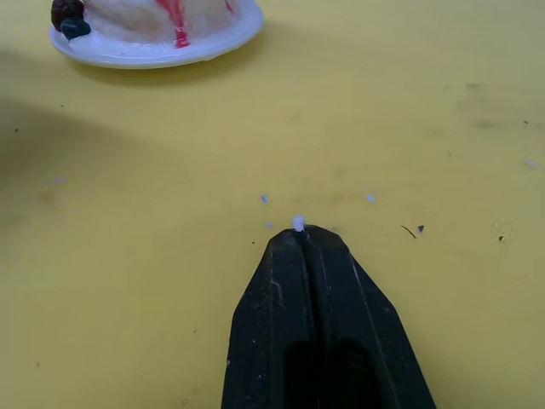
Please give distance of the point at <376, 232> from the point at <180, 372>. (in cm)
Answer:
approximately 7.2 cm
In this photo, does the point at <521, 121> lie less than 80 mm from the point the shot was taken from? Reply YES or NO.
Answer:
NO
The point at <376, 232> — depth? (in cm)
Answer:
approximately 11.0 cm
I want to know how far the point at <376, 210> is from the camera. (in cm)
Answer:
approximately 11.7 cm
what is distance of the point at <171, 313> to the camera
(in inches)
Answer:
approximately 3.5 in
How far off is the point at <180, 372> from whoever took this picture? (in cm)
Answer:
approximately 8.0 cm
